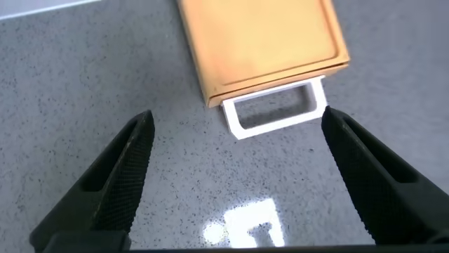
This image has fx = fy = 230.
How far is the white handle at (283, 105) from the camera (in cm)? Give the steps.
Actual span ~ 14.7 cm
Opposite edges: (227, 121), (325, 95)
Apparent span = sqrt((325 - 227)**2 + (121 - 95)**2) = 101 px
Depth = focal length * actual span / apparent span = 230 * 14.7 / 101 = 33.5 cm
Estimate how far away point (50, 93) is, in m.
0.329
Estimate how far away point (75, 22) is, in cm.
34.2
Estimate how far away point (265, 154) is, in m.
0.352
